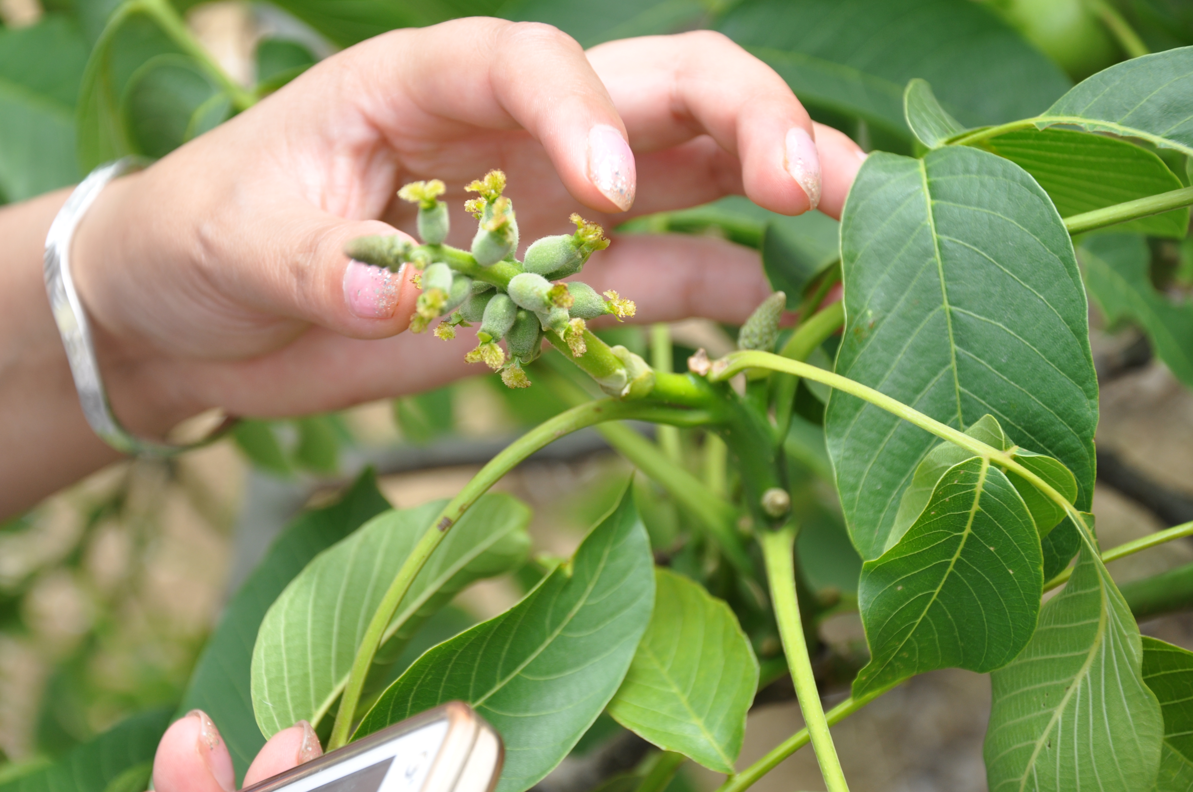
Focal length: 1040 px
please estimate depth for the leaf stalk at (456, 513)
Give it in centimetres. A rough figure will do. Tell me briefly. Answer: 23 cm.
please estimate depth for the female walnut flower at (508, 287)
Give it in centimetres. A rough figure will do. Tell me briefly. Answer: 19 cm.
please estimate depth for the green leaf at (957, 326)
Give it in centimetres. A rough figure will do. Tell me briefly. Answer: 22 cm.
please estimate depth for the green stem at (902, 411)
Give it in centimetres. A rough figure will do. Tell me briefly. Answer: 21 cm.
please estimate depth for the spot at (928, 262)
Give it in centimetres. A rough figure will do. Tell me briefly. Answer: 22 cm.
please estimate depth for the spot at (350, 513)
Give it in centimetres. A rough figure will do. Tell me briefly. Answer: 33 cm.
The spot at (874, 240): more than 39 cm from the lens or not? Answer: No
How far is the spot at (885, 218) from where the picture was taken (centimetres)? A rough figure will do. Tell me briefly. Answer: Looks like 22 cm.
